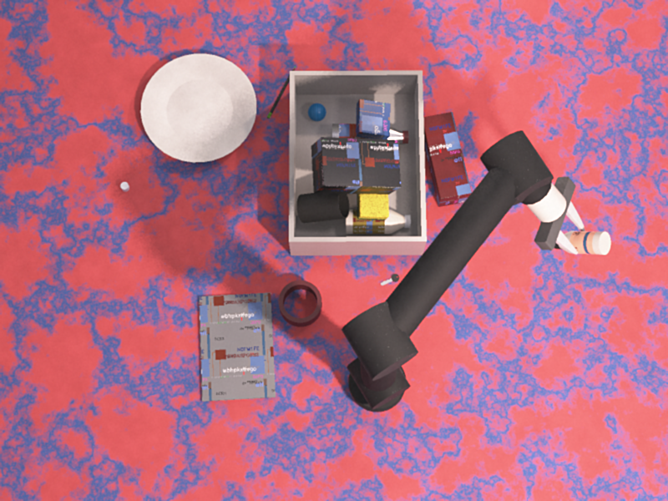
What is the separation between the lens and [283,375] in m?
2.731

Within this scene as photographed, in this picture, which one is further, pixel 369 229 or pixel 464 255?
pixel 369 229

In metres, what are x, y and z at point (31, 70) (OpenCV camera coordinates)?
(-0.717, -0.426, 2.915)

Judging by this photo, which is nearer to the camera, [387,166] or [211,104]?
[387,166]

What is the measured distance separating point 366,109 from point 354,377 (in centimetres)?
61.0

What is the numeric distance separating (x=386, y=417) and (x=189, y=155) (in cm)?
74.9

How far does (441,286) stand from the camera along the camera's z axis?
2.194 meters

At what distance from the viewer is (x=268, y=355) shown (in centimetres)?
273.3

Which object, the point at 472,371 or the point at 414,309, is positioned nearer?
the point at 414,309

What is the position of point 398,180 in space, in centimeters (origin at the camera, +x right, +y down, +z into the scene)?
(14.1, -15.2, 268.7)

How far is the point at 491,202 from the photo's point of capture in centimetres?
223.8

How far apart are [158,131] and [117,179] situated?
0.482ft

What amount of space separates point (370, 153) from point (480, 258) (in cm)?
36.4

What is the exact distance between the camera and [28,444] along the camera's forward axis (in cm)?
269.2

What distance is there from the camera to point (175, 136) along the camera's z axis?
9.406 feet

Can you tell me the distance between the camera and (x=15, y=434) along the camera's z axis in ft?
8.851

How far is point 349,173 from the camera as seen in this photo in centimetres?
265.1
